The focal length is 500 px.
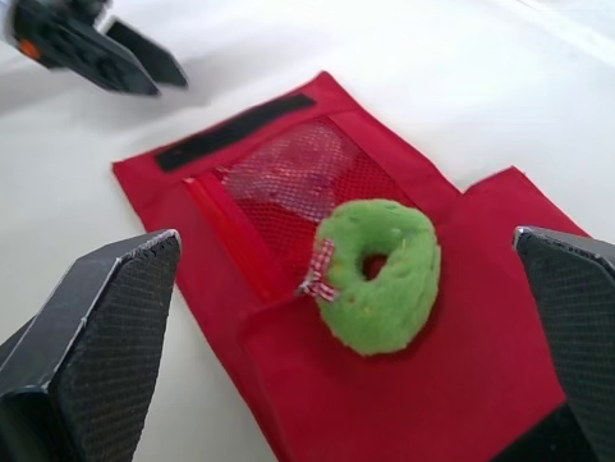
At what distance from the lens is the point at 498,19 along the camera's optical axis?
474mm

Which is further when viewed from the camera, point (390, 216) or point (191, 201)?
point (191, 201)

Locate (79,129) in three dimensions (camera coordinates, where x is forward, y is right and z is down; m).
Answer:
(0.370, -0.172, -0.076)

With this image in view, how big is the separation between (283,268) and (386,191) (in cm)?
8.6

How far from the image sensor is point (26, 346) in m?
0.061

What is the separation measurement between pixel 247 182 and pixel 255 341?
0.115 metres

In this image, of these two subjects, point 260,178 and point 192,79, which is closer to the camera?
point 260,178

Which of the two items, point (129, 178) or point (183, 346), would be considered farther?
point (129, 178)

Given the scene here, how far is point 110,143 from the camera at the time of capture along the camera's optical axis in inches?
14.23

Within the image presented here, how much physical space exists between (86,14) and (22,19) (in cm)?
3.9

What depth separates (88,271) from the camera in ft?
0.242

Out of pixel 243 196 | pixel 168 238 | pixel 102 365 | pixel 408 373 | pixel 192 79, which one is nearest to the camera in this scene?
pixel 102 365

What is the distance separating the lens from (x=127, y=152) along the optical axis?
0.356 metres

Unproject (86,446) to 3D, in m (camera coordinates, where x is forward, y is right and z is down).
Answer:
(0.062, -0.028, 0.027)

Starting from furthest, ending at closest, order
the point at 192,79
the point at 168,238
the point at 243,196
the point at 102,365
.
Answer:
the point at 192,79 → the point at 243,196 → the point at 168,238 → the point at 102,365

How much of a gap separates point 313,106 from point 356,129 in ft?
0.138

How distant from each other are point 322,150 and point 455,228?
10.6 cm

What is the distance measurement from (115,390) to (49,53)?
327 millimetres

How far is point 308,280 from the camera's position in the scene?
0.250 m

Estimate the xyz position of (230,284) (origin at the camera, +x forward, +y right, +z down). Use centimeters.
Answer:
(27.9, -4.3, 3.0)

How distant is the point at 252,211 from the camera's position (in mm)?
310

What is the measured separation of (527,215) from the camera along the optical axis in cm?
29.4

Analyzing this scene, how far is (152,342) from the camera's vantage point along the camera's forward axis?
3.31 inches
